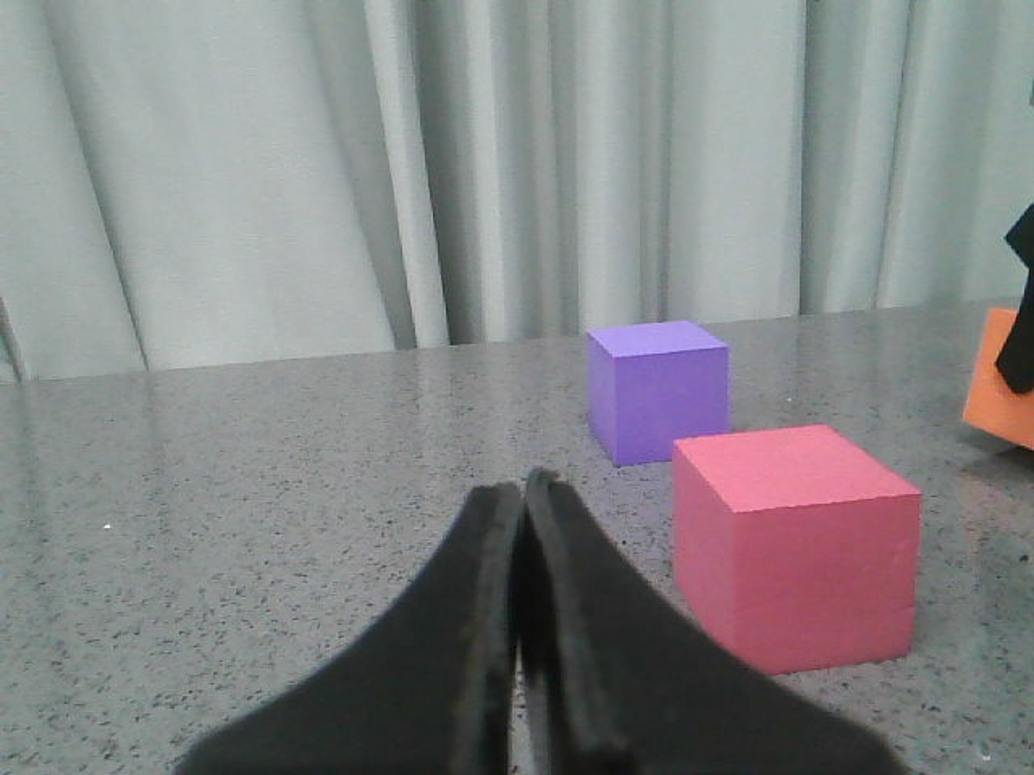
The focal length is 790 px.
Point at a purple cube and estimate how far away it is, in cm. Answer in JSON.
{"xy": [658, 375], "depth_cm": 40.0}
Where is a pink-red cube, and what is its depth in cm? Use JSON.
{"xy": [795, 525], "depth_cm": 23.9}
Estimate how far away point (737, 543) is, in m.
0.239
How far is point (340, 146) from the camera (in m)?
0.621
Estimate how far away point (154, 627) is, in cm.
29.8
